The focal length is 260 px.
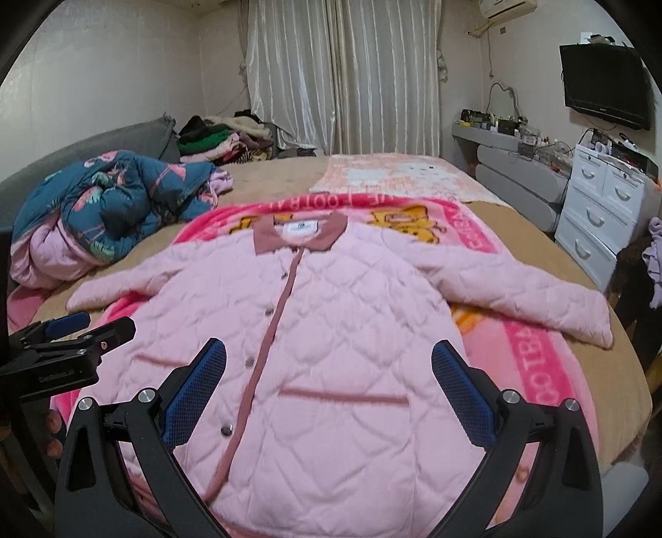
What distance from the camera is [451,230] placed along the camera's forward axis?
1.966ft

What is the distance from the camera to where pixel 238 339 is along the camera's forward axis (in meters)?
0.333

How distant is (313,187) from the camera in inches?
39.79

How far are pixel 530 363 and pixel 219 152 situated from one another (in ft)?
7.605

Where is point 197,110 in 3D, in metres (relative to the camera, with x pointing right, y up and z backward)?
(-1.556, 1.916, -2.274)

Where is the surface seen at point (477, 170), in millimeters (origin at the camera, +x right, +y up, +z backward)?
(1402, 947, -1955)

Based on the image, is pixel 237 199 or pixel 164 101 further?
pixel 164 101

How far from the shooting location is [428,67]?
75.73 inches

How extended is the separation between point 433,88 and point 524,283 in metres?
2.764

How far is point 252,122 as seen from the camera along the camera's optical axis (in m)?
2.249

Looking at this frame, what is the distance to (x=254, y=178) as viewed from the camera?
1306 mm

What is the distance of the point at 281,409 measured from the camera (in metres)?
0.236

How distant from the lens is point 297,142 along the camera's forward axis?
2613mm

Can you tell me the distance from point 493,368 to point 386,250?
28.8cm

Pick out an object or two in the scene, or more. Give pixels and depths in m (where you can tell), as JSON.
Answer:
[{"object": "wall TV", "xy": [604, 78]}, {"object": "pink quilted jacket", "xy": [331, 323], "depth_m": 0.352}, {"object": "bright pink blanket", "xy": [533, 355], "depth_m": 0.271}]

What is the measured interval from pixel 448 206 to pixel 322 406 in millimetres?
678

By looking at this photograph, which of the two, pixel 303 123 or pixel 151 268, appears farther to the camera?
pixel 303 123

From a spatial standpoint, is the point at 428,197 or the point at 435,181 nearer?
the point at 428,197
